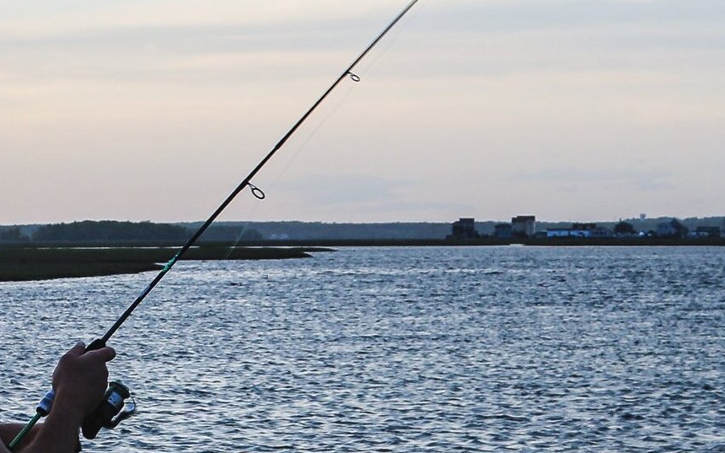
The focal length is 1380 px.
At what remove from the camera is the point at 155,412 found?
25172 millimetres

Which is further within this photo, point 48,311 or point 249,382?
point 48,311

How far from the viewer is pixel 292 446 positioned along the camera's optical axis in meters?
20.6

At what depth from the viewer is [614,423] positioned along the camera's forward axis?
2414 centimetres

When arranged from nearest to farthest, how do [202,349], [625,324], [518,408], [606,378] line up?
[518,408] → [606,378] → [202,349] → [625,324]

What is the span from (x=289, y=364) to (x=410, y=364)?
3130 millimetres

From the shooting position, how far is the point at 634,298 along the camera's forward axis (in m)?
78.6

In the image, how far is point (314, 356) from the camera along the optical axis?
125 ft

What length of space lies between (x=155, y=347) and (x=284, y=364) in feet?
23.8

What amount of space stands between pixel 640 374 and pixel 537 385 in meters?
3.89

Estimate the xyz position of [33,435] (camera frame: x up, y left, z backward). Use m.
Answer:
(-0.47, 0.73, -3.03)

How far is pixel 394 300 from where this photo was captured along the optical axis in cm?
7622

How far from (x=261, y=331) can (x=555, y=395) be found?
73.5ft

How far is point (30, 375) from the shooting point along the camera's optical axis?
31.6m

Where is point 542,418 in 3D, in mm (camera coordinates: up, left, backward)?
(-3427, -3202, -24672)

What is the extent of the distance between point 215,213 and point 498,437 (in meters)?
16.5

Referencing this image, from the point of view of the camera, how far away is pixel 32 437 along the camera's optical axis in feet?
9.91

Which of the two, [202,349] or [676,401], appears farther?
[202,349]

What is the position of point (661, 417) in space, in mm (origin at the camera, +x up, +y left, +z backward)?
(-3438, -5377, -25070)

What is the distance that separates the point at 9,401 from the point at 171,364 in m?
9.77

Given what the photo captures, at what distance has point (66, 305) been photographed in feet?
210

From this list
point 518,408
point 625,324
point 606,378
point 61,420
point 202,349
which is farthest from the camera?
point 625,324
